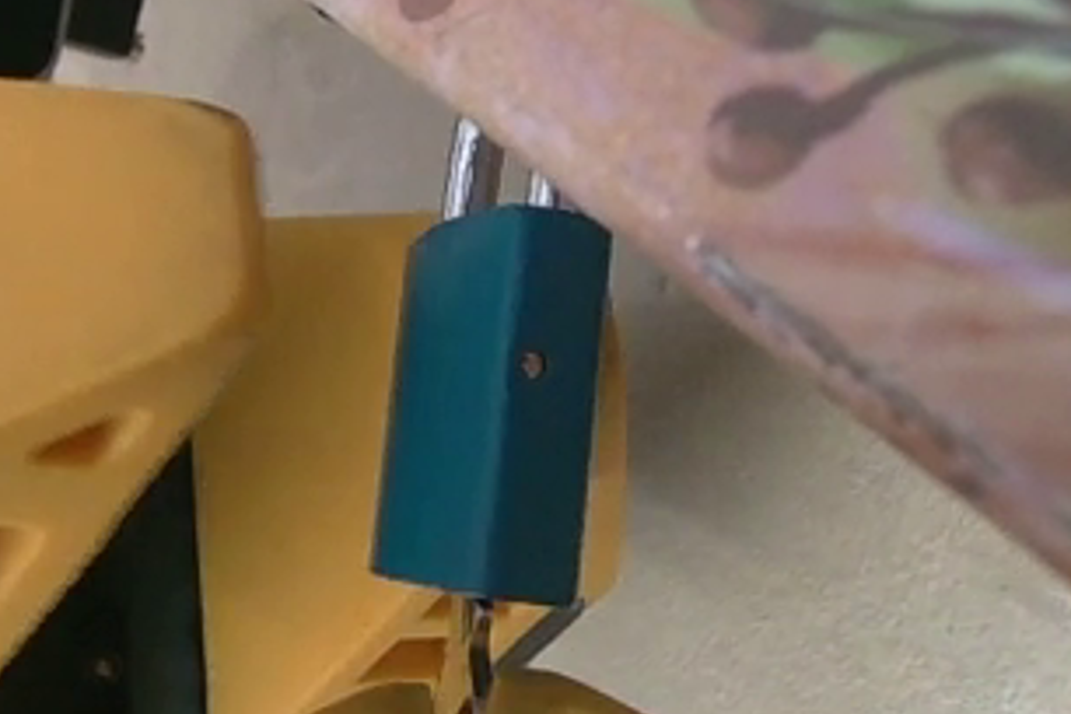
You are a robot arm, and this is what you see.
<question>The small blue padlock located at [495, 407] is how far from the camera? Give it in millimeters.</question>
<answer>93</answer>
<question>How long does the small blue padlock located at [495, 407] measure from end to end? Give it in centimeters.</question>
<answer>2.5</answer>
